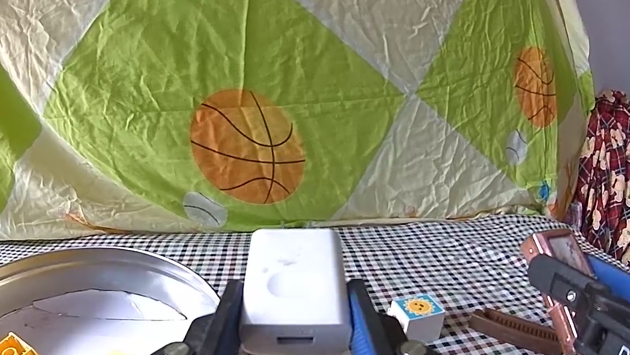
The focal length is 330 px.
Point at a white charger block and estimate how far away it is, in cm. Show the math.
Pixel: (297, 302)
Edges: (243, 292), (346, 292)
Size in the image = 346 - 243 = 103 px
Actual size ≈ 3.5 cm
Depth = focal length × actual size / size in the image = 330 × 3.5 / 103 = 11.2 cm
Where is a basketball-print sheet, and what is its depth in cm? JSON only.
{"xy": [136, 34], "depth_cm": 35.0}
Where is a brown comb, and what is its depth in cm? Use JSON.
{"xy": [516, 331], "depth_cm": 22.5}
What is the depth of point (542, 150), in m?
0.506
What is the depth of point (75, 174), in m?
0.409
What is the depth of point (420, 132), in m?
0.470
